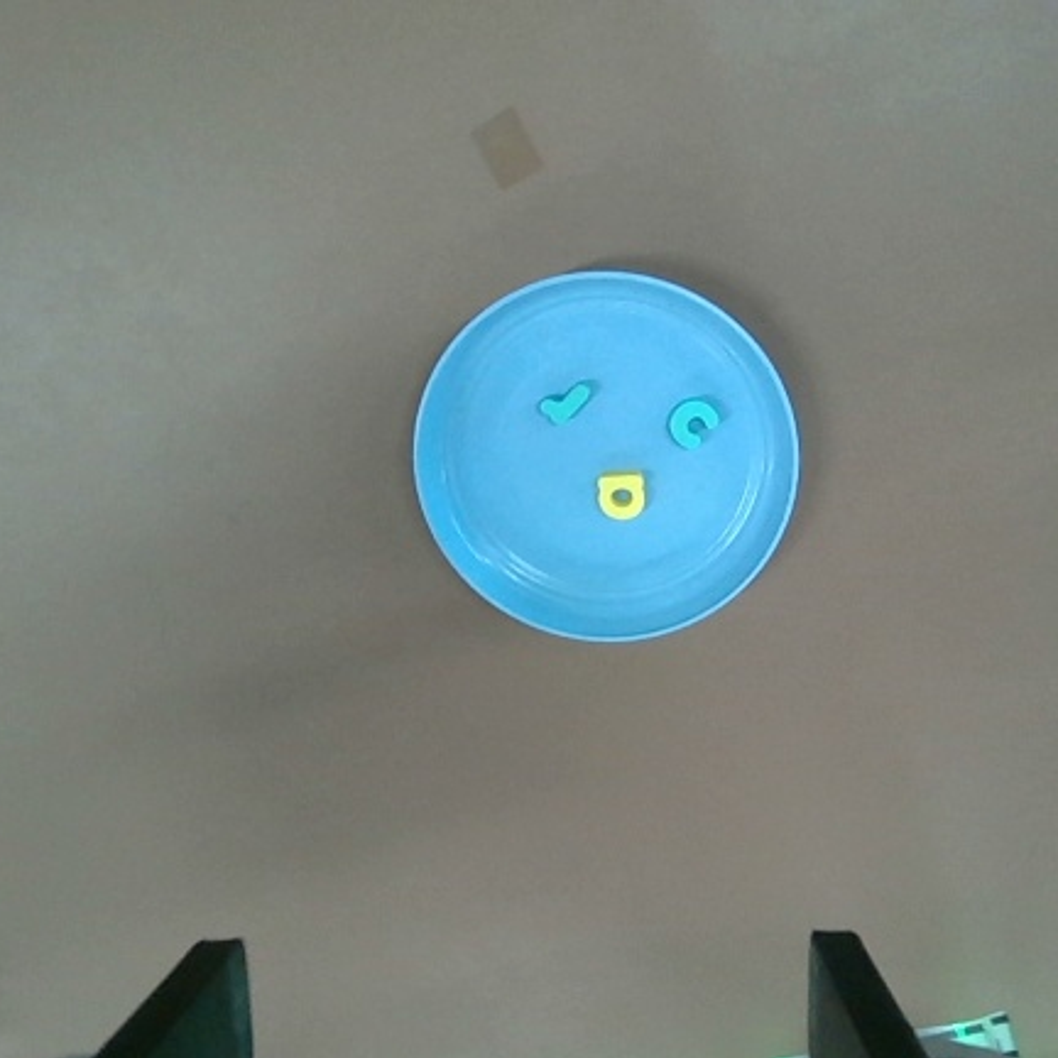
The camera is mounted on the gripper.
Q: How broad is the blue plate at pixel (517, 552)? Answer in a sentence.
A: My estimate is 8 inches.
